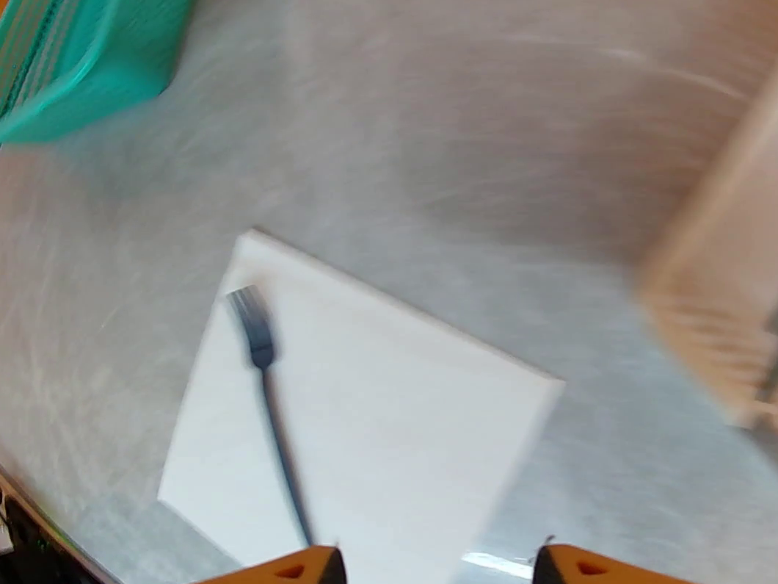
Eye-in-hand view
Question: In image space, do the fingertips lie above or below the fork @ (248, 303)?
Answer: below

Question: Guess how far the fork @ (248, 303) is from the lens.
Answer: 28.0 centimetres

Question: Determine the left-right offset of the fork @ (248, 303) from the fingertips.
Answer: 10.9 centimetres left

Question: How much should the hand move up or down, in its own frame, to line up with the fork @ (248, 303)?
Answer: 4.1 centimetres down

